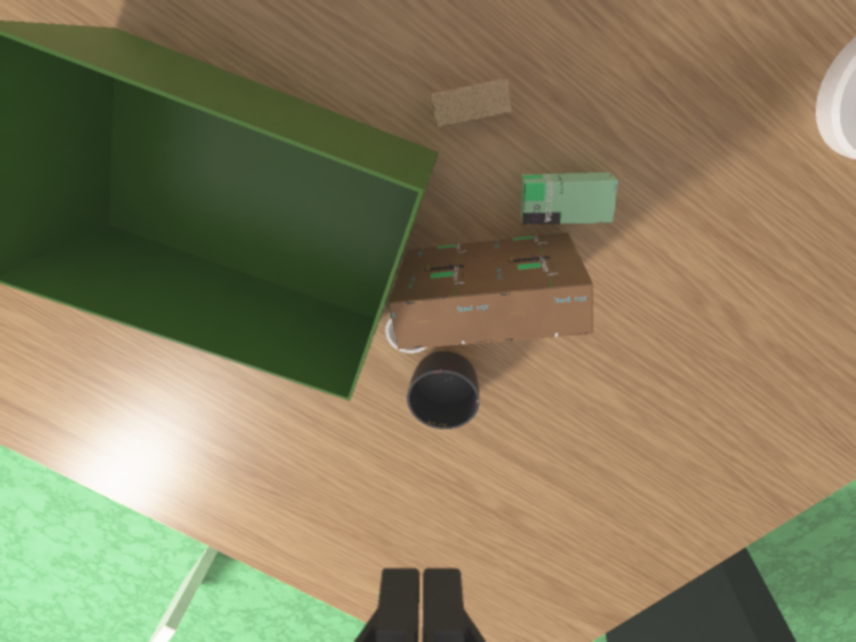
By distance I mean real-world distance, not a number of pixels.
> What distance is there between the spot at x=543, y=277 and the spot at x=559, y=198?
67 mm.
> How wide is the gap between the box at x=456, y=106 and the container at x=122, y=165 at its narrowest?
18 mm.
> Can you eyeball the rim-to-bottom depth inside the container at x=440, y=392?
32 mm.
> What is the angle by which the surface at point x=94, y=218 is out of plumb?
0°.
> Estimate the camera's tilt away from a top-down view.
28°.
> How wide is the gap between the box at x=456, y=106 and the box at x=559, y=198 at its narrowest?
46 mm.
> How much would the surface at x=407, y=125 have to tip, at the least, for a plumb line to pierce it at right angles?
0°.
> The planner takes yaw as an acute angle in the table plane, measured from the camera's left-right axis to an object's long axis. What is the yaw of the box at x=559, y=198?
3°.
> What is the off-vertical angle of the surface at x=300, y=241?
90°.
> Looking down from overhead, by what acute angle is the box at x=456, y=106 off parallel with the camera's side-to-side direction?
12°.
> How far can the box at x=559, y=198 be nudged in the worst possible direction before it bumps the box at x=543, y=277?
15 mm.
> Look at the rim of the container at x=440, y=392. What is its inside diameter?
58 mm.
